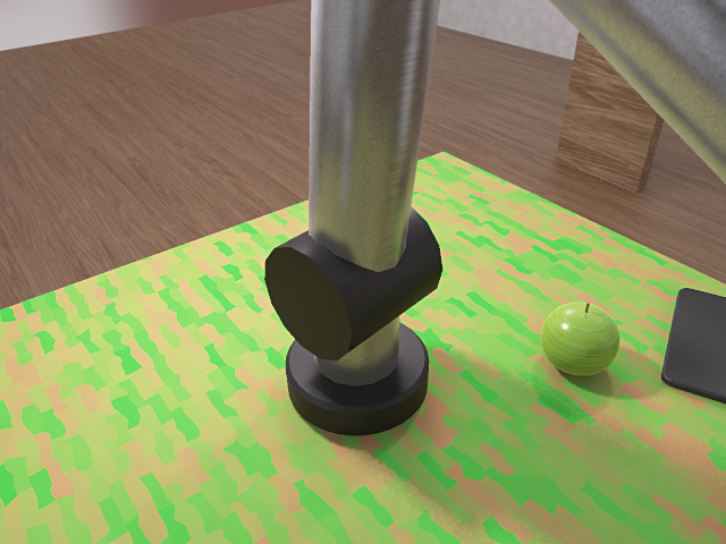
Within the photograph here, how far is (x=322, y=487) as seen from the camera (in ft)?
1.55

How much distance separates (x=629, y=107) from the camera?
2.06 m

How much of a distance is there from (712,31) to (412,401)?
15.21 inches

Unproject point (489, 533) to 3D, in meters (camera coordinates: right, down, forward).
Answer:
(0.091, 0.188, 0.438)

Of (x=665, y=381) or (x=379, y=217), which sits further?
(x=665, y=381)

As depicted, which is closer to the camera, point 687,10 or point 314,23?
point 687,10

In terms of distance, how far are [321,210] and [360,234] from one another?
3.1 cm

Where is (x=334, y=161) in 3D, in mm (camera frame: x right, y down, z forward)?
(-18, -70, 388)

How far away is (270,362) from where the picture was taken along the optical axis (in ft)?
1.93

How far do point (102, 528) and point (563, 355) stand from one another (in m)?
0.39

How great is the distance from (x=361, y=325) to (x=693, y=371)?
1.076 feet

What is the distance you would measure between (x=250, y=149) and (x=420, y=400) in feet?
7.15

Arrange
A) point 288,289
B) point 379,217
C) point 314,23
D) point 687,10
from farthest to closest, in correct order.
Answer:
1. point 288,289
2. point 379,217
3. point 314,23
4. point 687,10

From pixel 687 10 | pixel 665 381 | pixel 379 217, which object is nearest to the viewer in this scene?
pixel 687 10

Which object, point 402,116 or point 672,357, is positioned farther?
point 672,357

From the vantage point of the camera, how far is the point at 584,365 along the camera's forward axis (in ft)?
1.75

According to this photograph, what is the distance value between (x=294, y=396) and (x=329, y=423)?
40mm

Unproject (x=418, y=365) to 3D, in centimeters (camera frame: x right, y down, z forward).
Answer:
(4.8, 8.1, 52.9)

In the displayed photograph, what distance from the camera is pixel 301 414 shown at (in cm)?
52.5

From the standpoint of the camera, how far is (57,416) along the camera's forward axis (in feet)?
1.76

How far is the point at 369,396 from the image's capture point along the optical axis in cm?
50.1

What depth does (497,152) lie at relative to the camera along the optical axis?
247.4cm

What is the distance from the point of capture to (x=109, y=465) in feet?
1.62
